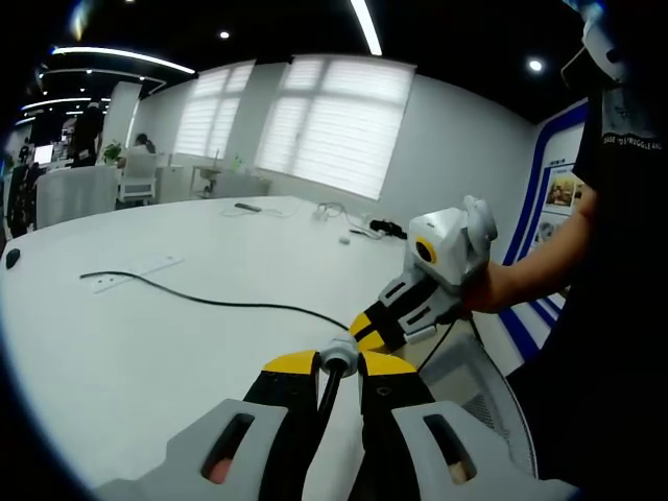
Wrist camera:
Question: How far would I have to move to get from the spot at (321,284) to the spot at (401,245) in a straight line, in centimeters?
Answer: around 98.1 centimeters

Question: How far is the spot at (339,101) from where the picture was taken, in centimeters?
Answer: around 223.9 centimeters

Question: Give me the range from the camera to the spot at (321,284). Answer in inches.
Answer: around 25.3 inches

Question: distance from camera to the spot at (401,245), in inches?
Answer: around 58.4 inches

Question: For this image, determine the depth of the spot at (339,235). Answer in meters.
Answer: around 1.252 meters

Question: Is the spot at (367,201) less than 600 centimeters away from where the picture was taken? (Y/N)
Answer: Y

